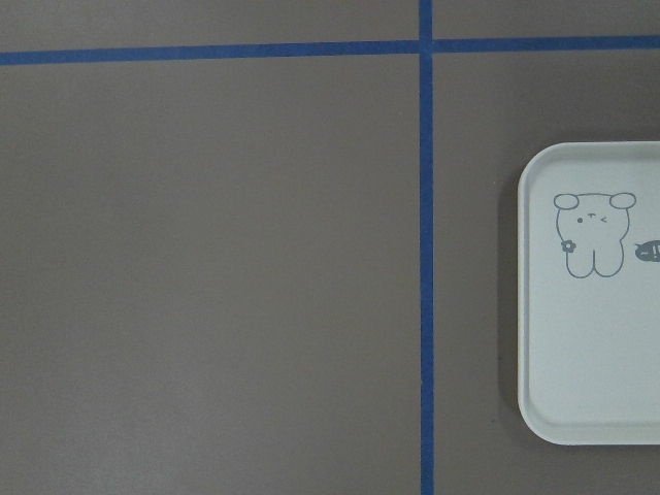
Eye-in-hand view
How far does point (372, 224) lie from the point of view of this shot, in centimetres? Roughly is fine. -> 36cm
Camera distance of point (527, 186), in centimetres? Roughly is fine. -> 35cm
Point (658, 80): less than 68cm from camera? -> yes
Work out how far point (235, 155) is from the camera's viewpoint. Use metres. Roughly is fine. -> 0.36m
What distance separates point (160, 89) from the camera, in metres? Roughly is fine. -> 0.36m
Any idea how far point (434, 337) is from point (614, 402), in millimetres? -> 141mm
